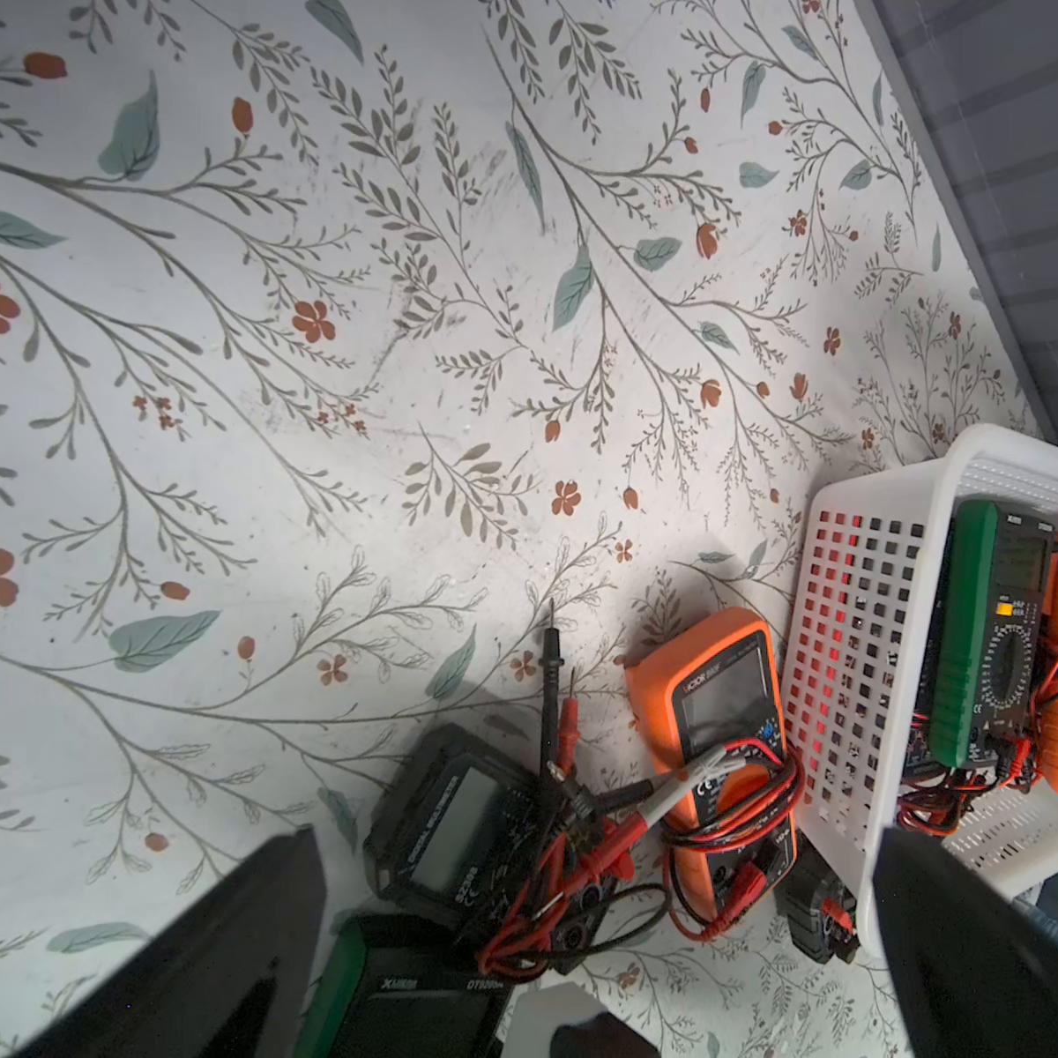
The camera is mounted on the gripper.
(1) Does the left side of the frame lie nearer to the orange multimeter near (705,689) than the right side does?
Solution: No
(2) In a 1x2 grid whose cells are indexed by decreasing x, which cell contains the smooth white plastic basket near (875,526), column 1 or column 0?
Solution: Column 0
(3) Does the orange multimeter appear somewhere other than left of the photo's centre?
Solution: Yes
